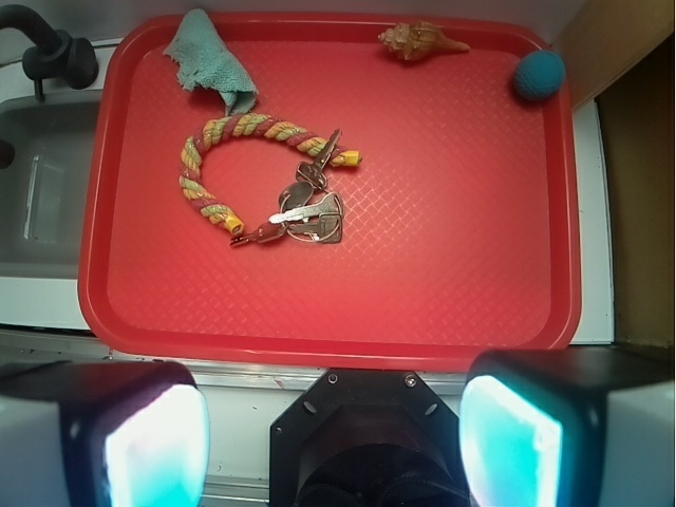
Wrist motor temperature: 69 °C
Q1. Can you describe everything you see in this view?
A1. I see a red tray holding a curved piece of multicoloured rope, a bunch of keys, a crumpled teal cloth, a spiral seashell and a textured blue ball. To the left is part of a grey sink with a dark faucet, and a brown wooden or cardboard-like surface is on the right. My two gripper fingers, with bright glowing areas, are at the bottom of the view.

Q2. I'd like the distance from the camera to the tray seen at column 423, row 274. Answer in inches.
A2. 11.3 in

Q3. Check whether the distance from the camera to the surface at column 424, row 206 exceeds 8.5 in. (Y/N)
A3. Y

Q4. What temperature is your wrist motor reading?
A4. My wrist motor is reading 69 °C.

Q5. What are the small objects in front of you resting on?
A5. A red plastic tray.

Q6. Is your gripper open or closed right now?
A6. My gripper is open, with its two fingers far apart.

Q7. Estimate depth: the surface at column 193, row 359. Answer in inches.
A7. 11.2 in

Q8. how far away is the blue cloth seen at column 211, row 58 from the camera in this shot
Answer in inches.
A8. 11.2 in

